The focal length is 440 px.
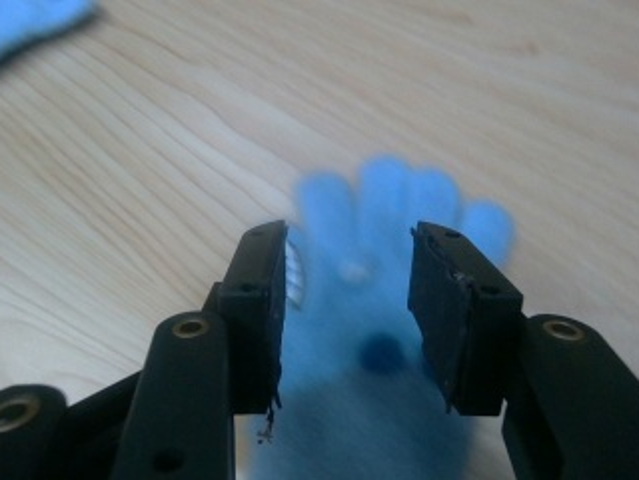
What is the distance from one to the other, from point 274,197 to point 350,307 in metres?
0.05

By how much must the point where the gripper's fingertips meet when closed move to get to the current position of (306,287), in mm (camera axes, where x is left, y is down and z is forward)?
(10, 9, 29)

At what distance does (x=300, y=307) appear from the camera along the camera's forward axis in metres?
0.14

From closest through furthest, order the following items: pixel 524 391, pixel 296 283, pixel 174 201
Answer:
pixel 524 391, pixel 296 283, pixel 174 201

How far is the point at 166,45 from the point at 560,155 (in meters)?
0.18

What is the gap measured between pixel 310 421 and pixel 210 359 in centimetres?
6.9

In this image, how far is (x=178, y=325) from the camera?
7.1 centimetres

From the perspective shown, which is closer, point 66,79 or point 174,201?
point 174,201

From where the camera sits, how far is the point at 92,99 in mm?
187

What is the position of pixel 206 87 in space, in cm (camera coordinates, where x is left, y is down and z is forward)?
(5.0, -6.7, 18.9)

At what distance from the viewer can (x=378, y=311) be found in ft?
0.44

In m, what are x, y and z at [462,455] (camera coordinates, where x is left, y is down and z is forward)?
(-0.041, 0.061, 0.124)

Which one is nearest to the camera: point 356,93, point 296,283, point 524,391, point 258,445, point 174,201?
point 524,391

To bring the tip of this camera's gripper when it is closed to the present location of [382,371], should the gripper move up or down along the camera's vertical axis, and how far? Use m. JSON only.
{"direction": "down", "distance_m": 0.032}

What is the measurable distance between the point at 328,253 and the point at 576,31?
160mm

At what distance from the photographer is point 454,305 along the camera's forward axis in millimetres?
79

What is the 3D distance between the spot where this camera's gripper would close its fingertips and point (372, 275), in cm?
3.1

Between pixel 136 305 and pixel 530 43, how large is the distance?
7.83 inches

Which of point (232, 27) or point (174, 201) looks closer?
point (174, 201)

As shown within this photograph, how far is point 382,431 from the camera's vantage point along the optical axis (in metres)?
0.12

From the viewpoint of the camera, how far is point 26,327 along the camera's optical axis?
0.14m

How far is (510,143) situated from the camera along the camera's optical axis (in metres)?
0.17

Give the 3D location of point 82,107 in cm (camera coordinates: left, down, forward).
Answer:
(10.3, -5.8, 18.5)

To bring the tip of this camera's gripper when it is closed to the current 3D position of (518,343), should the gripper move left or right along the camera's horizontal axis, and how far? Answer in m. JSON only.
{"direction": "right", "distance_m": 0.027}

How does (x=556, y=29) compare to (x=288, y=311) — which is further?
(x=556, y=29)

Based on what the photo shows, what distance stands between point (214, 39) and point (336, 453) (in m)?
0.18

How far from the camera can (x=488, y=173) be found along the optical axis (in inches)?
6.60
